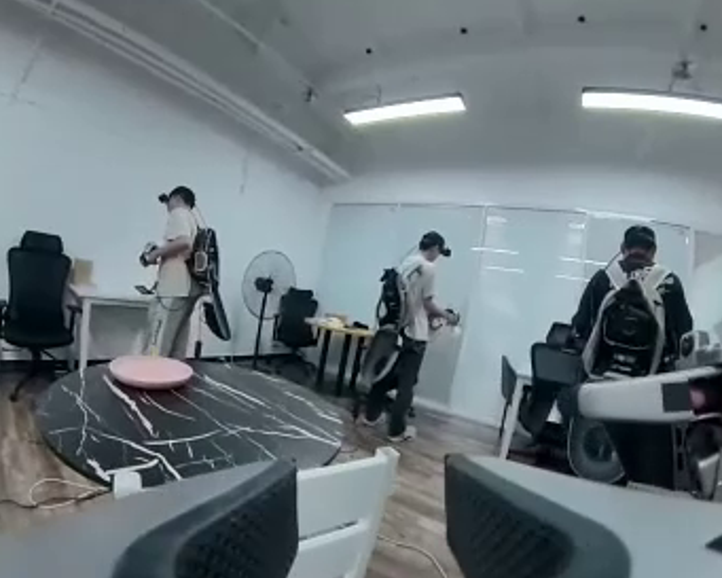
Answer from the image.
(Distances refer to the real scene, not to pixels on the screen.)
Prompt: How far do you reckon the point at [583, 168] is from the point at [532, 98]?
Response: approx 0.953 m

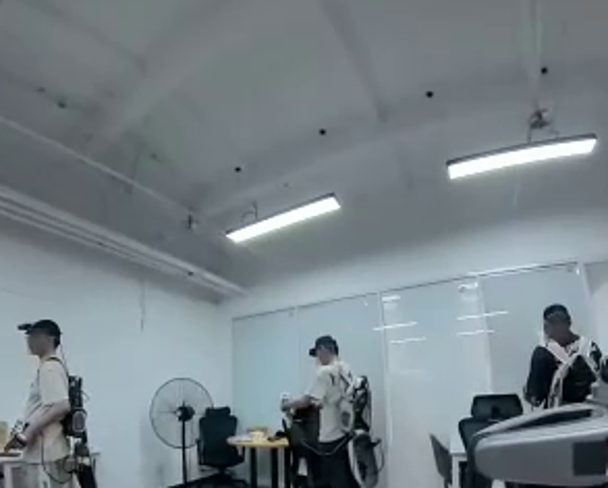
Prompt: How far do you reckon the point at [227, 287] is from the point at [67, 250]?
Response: approx 2.017 m

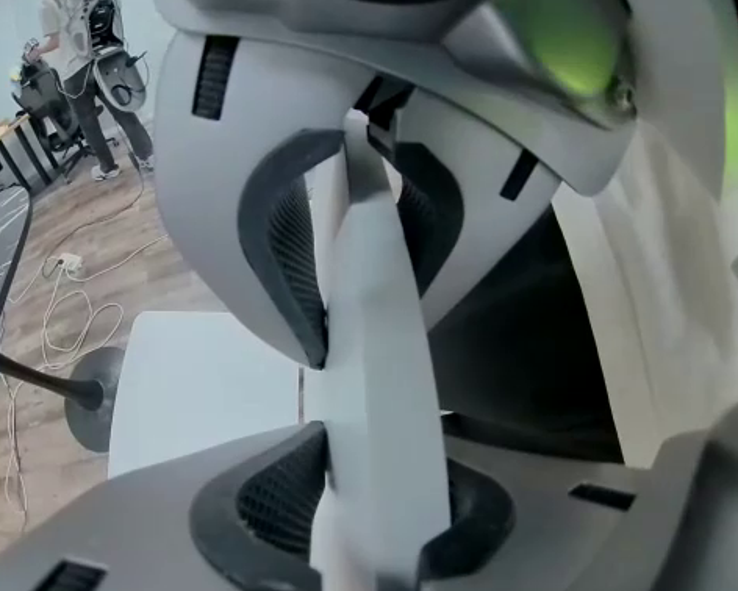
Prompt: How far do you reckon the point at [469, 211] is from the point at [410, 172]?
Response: approx 0.028 m

